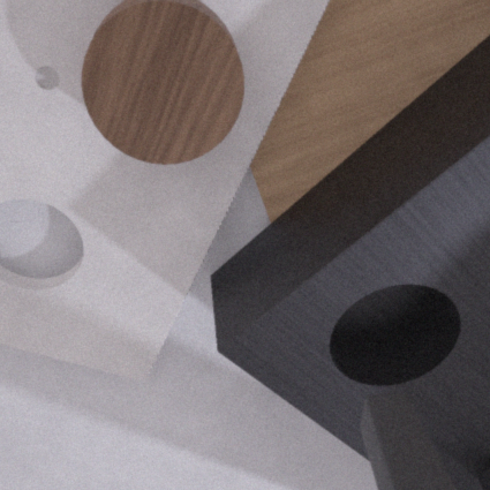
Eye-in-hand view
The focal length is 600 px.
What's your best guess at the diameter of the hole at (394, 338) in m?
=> 0.052
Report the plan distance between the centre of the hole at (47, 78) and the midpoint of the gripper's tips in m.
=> 0.056
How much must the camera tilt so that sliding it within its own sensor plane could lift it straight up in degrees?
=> 58
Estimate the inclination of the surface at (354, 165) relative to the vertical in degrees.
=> 0
